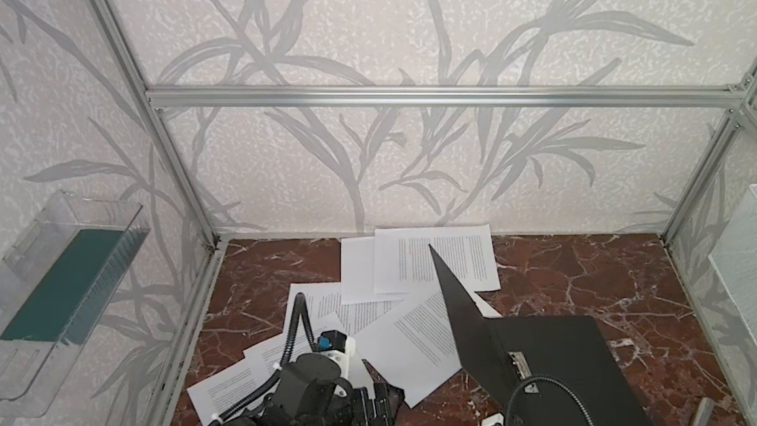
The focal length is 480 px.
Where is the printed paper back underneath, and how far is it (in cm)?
(357, 256), 118.9 cm
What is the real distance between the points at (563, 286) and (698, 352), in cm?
31.3
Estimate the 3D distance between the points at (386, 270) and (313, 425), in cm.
60.1
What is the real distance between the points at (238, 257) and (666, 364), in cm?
101.6
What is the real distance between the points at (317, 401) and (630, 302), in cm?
81.9
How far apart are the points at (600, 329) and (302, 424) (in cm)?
72.1
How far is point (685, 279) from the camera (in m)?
1.22
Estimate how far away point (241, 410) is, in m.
0.58
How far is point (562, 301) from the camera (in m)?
1.11
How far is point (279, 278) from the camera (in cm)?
116.2
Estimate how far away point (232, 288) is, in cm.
113.6
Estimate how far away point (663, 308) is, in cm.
111.1
